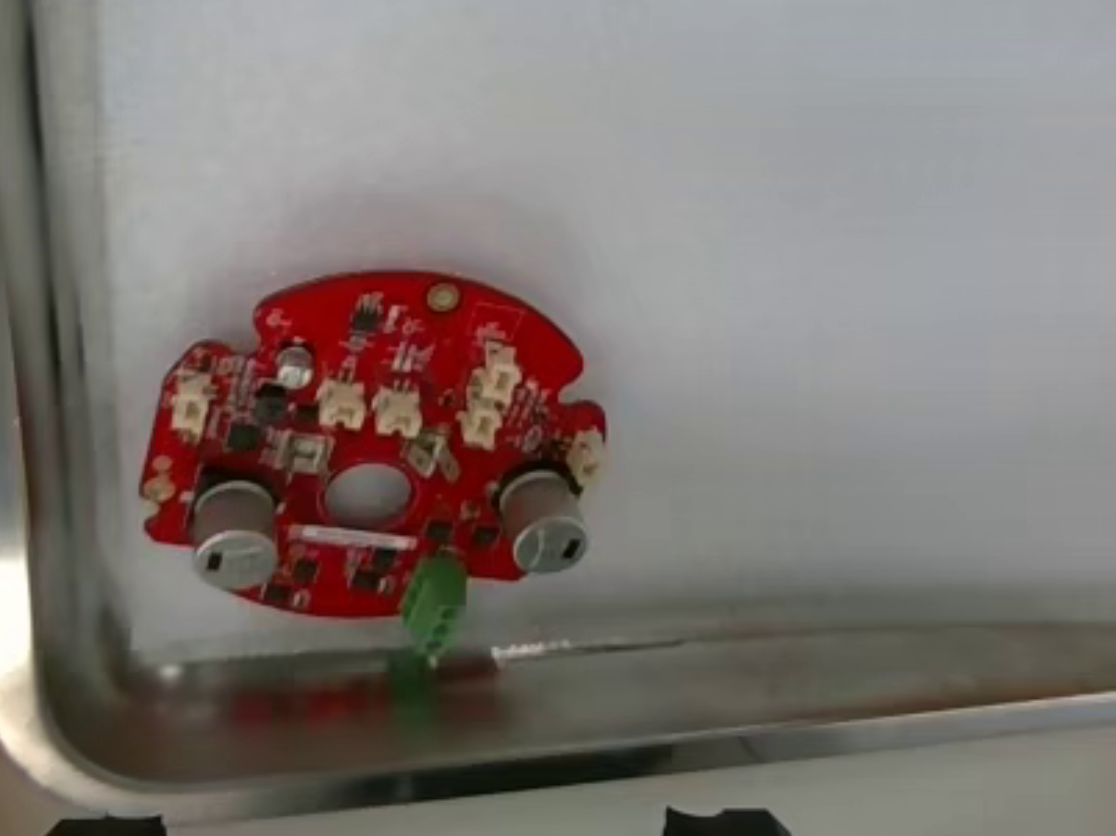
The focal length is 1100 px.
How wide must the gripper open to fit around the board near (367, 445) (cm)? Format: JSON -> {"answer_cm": 9.2}
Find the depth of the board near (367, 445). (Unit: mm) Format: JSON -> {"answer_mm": 219}
